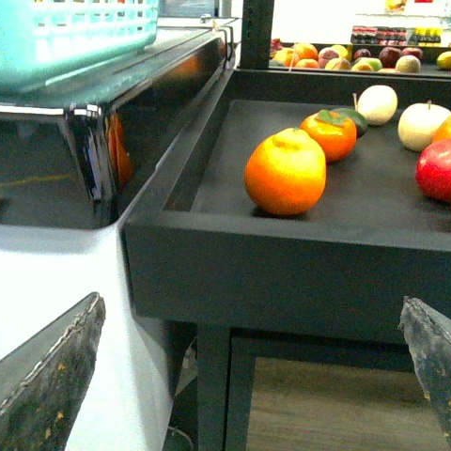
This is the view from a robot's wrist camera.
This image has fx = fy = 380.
Prompt: In the picture from the camera on the wrist, what's the up/down difference between the pale teal basket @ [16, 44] and the gripper's direction line? Roughly is fine.
Response: The TCP, moving up or down in the tool frame to center on the pale teal basket, needs to go 56 mm up.

Prompt: Estimate how far the red apple @ [446, 162] sits to the left or right of the gripper tips. Roughly is fine.
Response: The lateral move that lines the hand up with the red apple @ [446, 162] is 259 mm right.

Prompt: How far do I shift left or right to line up with the pale teal basket? Roughly is fine.
Response: I need to move sideways to line up with the pale teal basket, and the move is 116 mm left.

Prompt: Is the pale teal basket beyond where the jaws end up after a 330 mm advance along their pointing direction? (yes/no)
Response: no

